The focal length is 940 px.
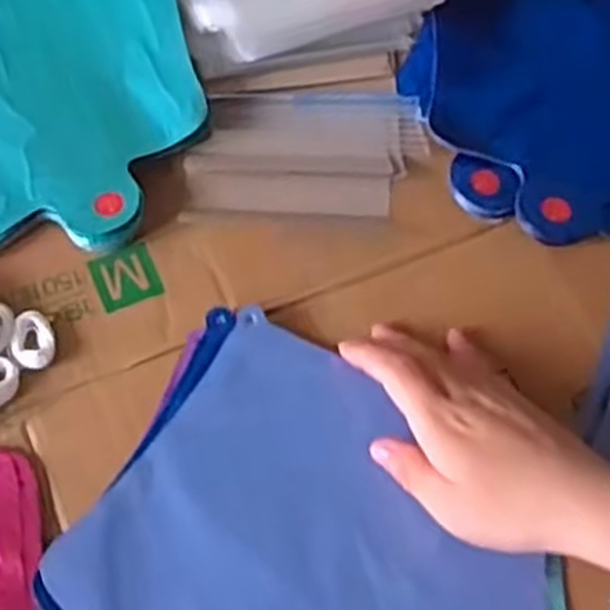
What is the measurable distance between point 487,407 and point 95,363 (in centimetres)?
19.7

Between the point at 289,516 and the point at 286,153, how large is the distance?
0.208 metres

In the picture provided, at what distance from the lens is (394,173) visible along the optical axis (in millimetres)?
537

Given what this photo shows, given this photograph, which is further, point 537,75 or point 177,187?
point 537,75

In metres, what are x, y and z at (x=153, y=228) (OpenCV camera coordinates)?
(-0.083, -0.042, 0.514)

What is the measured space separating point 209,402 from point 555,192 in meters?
0.223

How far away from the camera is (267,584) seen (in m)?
0.439

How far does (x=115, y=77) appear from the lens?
1.774 ft

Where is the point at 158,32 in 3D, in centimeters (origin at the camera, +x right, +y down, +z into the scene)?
(-8.6, -15.8, 54.8)

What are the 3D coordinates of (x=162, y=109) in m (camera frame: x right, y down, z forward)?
(-0.080, -0.108, 0.523)

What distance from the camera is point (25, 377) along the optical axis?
0.469m

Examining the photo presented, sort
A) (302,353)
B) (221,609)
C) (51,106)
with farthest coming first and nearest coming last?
(51,106) → (302,353) → (221,609)

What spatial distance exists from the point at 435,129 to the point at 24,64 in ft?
0.796

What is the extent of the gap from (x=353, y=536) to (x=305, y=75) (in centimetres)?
27.1

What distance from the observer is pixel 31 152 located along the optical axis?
1.697 ft

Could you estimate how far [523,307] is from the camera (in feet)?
1.681

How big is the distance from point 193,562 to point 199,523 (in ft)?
0.060

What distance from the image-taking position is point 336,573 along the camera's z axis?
1.465 ft

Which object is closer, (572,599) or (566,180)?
(572,599)

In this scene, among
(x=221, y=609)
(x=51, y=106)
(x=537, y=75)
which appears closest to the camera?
(x=221, y=609)

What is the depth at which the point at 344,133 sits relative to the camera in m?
0.548

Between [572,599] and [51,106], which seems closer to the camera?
[572,599]

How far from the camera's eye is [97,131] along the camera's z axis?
52.2 centimetres
